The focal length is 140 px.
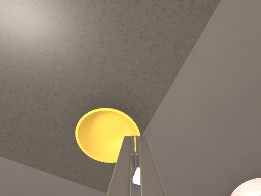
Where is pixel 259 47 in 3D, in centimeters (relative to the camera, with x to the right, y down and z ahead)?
(14.3, -5.6, 15.0)

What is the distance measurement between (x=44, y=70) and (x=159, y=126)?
0.166 m

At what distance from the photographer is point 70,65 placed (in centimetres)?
16.4

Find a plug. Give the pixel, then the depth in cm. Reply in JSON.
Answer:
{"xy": [136, 180], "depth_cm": 21.2}

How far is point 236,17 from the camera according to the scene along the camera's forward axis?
0.463 feet

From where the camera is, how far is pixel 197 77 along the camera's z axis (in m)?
0.164

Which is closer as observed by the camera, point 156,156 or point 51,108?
point 51,108

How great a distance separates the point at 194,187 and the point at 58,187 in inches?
9.26

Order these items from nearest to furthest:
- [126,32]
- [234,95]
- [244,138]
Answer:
[126,32] < [234,95] < [244,138]

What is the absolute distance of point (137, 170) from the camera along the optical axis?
209 mm

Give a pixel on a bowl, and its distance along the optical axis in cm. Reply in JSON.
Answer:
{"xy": [104, 133], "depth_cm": 19.1}

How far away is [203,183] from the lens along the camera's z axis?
0.733ft

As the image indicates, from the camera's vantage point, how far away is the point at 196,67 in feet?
0.525

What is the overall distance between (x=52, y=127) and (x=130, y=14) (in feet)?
0.588

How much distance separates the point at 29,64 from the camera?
0.541 feet

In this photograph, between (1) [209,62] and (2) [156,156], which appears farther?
(2) [156,156]

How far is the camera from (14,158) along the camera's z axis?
21.8cm

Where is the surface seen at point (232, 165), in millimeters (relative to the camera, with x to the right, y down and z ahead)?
(157, 103, 208)

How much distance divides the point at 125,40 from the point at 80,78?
0.233ft
